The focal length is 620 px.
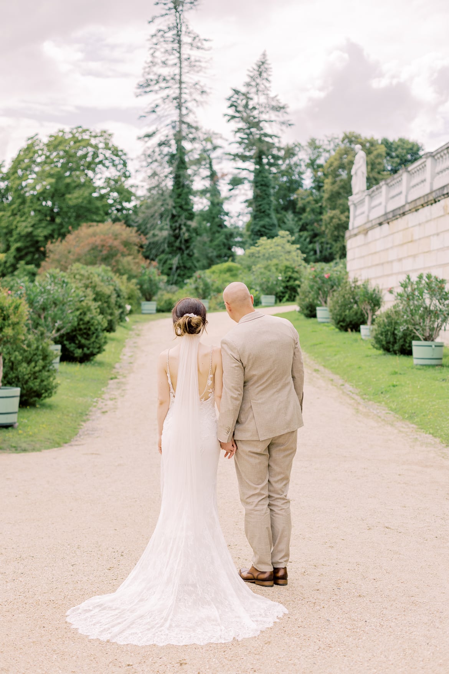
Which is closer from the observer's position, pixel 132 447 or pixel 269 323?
pixel 269 323

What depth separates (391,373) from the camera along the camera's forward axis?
41.4 feet

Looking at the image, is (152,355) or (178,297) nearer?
(152,355)

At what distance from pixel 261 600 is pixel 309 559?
0.96m

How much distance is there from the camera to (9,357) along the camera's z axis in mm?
10156

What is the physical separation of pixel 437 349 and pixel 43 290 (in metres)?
8.70

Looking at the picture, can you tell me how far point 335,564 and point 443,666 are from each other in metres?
1.44

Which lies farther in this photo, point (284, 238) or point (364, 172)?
point (284, 238)

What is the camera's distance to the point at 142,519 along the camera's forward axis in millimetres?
5254

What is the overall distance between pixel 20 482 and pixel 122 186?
38.2m

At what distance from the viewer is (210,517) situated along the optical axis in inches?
146

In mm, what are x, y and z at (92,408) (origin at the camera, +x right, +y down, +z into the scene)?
(-2439, 1310, 11383)

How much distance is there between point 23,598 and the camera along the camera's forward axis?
3592 millimetres

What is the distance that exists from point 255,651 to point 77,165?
134ft

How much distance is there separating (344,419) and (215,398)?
256 inches

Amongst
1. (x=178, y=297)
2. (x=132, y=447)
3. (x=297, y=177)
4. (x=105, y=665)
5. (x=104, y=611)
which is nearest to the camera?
(x=105, y=665)

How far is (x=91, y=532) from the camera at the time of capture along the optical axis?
4.88 metres

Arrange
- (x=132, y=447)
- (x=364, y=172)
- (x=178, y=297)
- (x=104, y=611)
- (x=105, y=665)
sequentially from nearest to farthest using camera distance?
(x=105, y=665) < (x=104, y=611) < (x=132, y=447) < (x=364, y=172) < (x=178, y=297)

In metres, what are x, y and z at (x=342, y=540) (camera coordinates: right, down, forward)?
(0.90, 1.55, 4.70)

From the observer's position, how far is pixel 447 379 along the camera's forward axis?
445 inches

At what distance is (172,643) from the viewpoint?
303cm

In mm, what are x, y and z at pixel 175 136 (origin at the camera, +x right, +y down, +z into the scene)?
(-3064, -12618, 38938)

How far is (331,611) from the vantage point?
3418 millimetres
